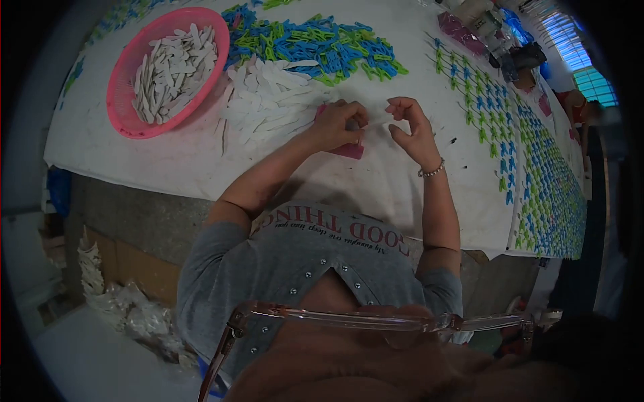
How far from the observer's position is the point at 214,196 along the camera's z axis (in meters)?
0.42

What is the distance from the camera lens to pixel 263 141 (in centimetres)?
41.0

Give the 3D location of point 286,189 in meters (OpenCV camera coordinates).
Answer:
(-0.064, -0.036, 0.425)

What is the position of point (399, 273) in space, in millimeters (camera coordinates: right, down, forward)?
(110, 91, 253)

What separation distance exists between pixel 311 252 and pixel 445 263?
251 mm

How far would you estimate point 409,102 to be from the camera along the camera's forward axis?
28.0cm

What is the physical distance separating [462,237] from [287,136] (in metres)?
0.55

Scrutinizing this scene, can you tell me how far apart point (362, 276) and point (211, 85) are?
1.381 feet

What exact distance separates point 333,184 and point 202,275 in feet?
1.04

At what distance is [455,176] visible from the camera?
1.539 ft

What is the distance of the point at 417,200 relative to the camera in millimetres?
461

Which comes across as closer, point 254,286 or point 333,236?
point 254,286

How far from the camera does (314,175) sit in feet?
1.41

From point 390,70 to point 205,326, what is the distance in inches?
23.94

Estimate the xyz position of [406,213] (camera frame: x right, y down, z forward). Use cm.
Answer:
(20.9, 1.7, 45.9)

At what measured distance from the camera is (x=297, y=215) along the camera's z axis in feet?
0.92

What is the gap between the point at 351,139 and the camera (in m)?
0.36

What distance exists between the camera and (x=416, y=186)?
0.46m

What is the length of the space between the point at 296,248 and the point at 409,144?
0.784 ft
